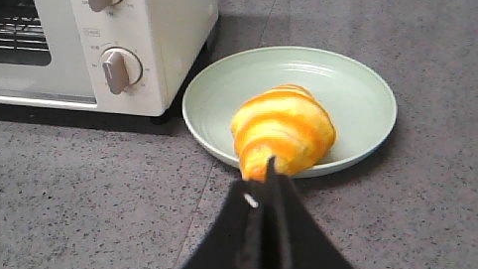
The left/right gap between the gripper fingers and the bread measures 0.6 in to the right.
